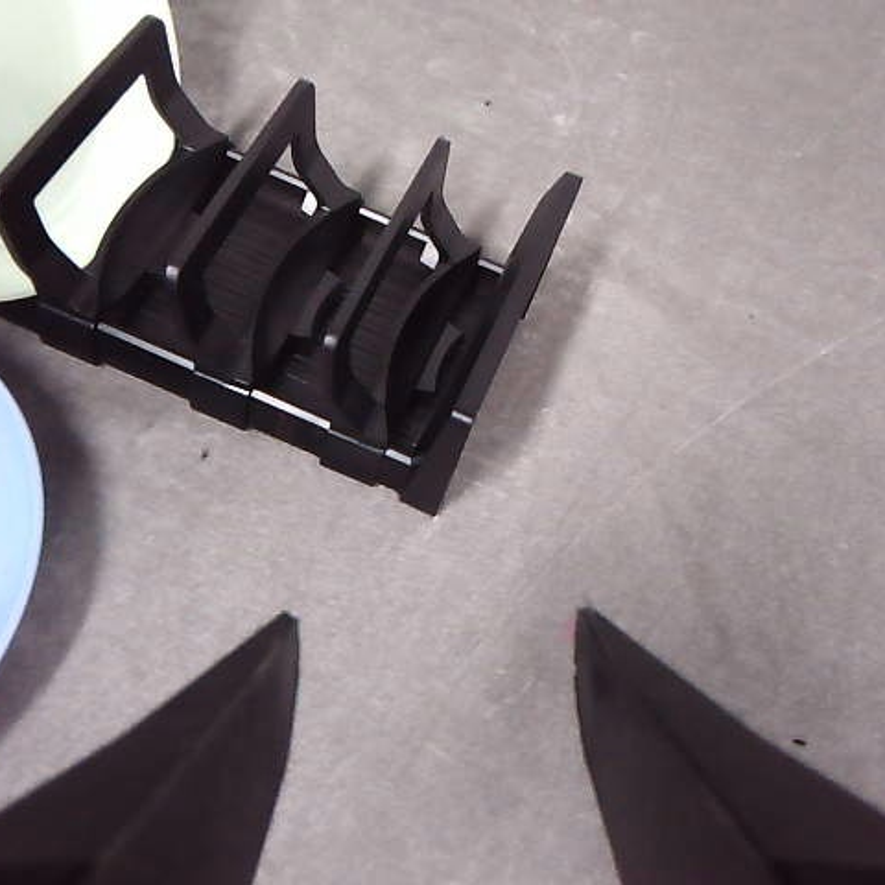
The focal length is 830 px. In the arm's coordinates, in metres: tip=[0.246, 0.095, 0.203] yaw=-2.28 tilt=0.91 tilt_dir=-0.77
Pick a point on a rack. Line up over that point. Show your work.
Rack: pixel (301, 316)
Spot straight below the gripper: (384, 808)
Offset right in the image ≈ -0.043 m
Offset up in the image ≈ 0.183 m
Image right, in the arm's axes = (cos(yaw), sin(yaw)) = (cos(-2.28), sin(-2.28)) = (-0.651, -0.759)
Image up, in the arm's axes = (-sin(yaw), cos(yaw)) = (0.759, -0.651)
Move = offset right × image right + offset up × image up = -0.043 × (-0.651, -0.759) + 0.183 × (0.759, -0.651) = (0.167, -0.086) m
New position = tip + move = (0.246, 0.095) + (0.167, -0.086) = (0.413, 0.009) m
Distance to move = √(0.167² + (-0.086)²) = 0.188 m
Lined up before the move (within 0.02 m)? 0.188 ≥ 0.02, so no
